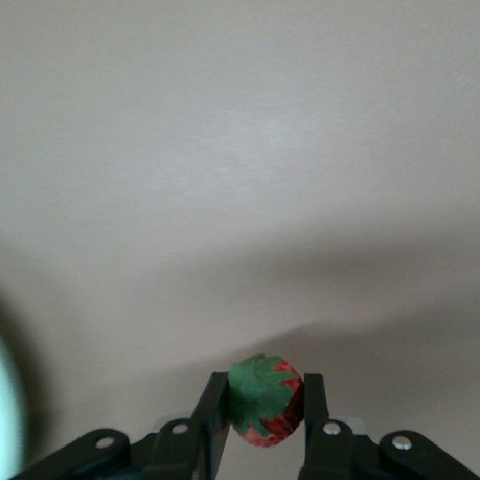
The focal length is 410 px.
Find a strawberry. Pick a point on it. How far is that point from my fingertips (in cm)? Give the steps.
Where the fingertips would meet: at (265, 397), depth ≈ 16.4 cm
Strawberry: at (265, 411), depth ≈ 14.2 cm
Ahead = object depth - fingertip depth = 14.2 - 16.4 = -2.2 cm
Right of the fingertips ≈ 0.1 cm
Down from the fingertips ≈ -0.3 cm
Straight-line distance = sqrt(ahead^2 + right^2 + down^2) = sqrt((-2.2)^2 + 0.1^2 + (-0.3)^2) = 2.2 cm
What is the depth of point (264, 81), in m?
0.209
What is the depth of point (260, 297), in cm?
22.0
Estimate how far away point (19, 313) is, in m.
0.222
